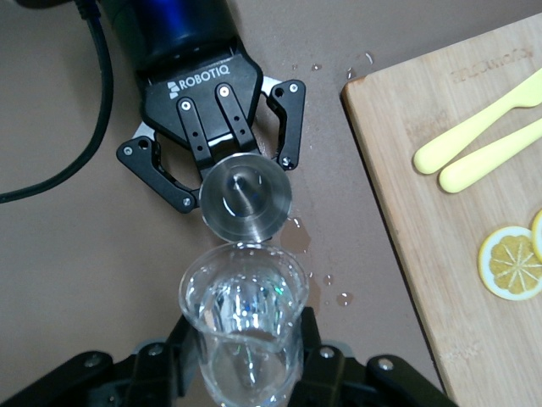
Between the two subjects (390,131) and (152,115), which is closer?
(152,115)

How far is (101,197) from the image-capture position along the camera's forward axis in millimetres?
280

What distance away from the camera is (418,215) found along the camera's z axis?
26.1cm

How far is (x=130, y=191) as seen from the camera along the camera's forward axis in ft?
0.919

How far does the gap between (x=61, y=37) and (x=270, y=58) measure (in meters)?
0.182

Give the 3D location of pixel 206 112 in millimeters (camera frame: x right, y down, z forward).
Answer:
(-36, -50, 175)

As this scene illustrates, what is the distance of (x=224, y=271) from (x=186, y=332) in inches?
1.22

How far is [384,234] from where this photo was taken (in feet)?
0.914

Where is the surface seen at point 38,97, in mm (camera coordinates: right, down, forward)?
(-203, -93, 280)

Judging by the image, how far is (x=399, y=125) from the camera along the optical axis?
0.856ft

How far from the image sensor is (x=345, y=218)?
27.9cm

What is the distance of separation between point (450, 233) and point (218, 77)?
21.2 centimetres

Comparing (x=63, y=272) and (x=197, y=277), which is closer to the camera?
(x=197, y=277)

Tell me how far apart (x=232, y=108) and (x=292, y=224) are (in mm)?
130

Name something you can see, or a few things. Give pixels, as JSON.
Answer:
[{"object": "tipped clear cup", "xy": [243, 315]}]

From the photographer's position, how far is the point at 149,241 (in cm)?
28.0

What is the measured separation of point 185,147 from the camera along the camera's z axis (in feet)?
0.592

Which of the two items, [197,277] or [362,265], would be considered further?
[362,265]
